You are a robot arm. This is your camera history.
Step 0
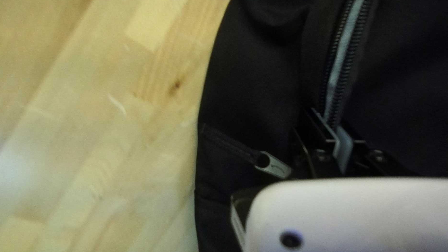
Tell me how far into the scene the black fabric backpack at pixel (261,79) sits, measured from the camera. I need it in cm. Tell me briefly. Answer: 21.0 centimetres from the camera.
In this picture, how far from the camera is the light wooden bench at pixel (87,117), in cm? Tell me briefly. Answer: About 20.8 centimetres.
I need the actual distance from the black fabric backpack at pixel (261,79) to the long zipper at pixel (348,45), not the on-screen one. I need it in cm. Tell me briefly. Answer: Roughly 8.2 centimetres.
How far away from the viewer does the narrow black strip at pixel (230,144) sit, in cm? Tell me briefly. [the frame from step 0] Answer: Roughly 22.5 centimetres.
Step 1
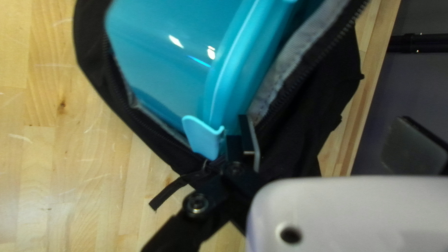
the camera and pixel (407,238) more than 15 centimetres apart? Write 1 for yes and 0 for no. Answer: 0
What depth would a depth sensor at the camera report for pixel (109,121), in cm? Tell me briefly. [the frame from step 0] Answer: It's 21.6 centimetres away.
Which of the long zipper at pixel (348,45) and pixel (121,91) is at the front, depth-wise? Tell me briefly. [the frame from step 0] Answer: The long zipper at pixel (348,45) sits closer.
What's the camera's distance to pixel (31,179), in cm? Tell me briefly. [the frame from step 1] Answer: Roughly 28.0 centimetres from the viewpoint.
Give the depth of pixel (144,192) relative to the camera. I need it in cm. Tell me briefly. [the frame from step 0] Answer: It's about 25.4 centimetres away.
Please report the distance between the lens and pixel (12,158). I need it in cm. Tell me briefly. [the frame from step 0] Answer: Approximately 19.5 centimetres.
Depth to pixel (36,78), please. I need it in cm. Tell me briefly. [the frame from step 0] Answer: 18.4 centimetres or so.
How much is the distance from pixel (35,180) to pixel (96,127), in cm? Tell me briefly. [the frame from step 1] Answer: About 8.8 centimetres, straight-line.
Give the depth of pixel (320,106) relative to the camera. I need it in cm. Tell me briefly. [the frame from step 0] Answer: Its depth is about 15.1 centimetres.
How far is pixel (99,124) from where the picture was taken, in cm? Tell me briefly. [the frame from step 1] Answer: Looks like 30.1 centimetres.
